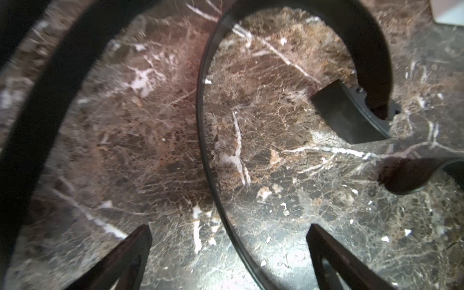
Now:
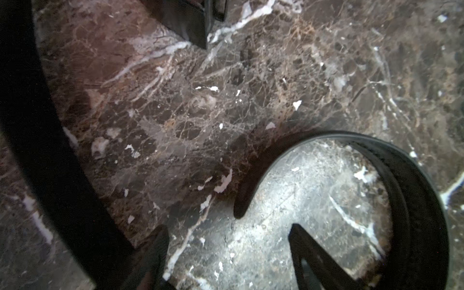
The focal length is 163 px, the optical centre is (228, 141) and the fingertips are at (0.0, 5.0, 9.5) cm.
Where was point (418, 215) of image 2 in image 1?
out of view
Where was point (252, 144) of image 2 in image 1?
[369, 247]
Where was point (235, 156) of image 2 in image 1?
[354, 250]
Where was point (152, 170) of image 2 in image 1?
[293, 231]
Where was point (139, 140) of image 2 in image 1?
[292, 203]
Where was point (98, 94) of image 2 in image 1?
[277, 156]
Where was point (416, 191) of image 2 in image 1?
out of view
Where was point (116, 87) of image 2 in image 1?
[291, 157]
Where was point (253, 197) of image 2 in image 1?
out of view
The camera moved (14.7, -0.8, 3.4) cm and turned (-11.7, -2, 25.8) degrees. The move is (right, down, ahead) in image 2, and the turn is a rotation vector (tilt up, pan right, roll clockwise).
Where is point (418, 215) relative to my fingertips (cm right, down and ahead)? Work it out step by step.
Match in image 1: out of view, so can't triangulate
Depth by eye ≈ 12.6 cm
Right of the camera ≈ 14.8 cm
Down from the camera ≈ 5.4 cm
From the fingertips = (right, down, depth) − fingertips = (14.8, 5.4, 12.6) − (0.0, 5.0, 9.5) = (14.8, 0.4, 3.1) cm
Between the fingers? no
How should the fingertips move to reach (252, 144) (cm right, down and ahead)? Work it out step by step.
Match in image 1: (369, 247)
Lens distortion: small
With the camera's turn undone = (369, 247) rotated by (11.7, 2, -25.8) degrees = (394, 141)
Shift in x = 394 − 252 = 142 px
Pixels from centre = 394 − 228 = 166 px
Depth = (focal length × move right − pixels from centre × move ahead) / shift = (163 × 14.7 − 166 × 3.4) / 142 = (2396.1 − 564.4) / 142 = 1831.7 / 142 = 12.9 cm
Right of the camera = (x − centre x) × depth / focal length = (252 − 228) × 12.9 / 163 = 1.9 cm
Down from the camera = (y − centre y) × depth / focal length = (144 − 141) × 12.9 / 163 = 0.2 cm
From the fingertips = (right, down, depth) − fingertips = (1.9, 0.2, 12.9) − (0.0, 5.0, 9.5) = (1.9, -4.8, 3.4) cm
Between the fingers? no
